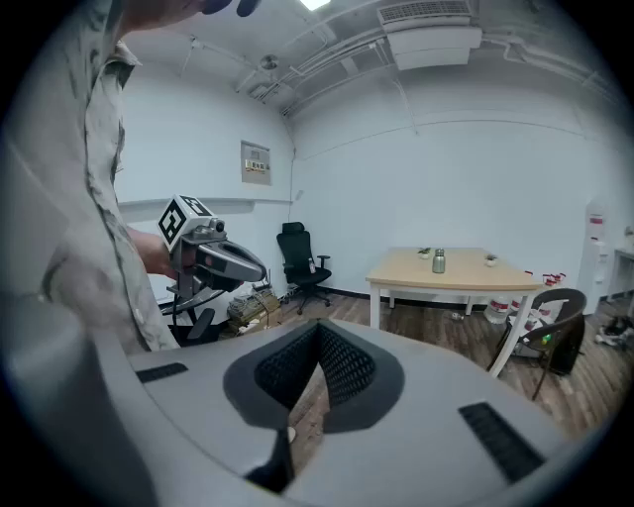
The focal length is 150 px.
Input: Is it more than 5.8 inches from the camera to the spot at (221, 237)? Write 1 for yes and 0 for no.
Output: 1
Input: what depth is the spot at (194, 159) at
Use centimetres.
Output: Around 117.4 centimetres.
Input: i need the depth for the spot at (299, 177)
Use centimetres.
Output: Around 226.0 centimetres.
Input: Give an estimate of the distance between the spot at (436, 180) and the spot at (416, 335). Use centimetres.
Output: Around 162.5 centimetres.
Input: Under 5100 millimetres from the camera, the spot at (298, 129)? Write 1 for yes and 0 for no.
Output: 1
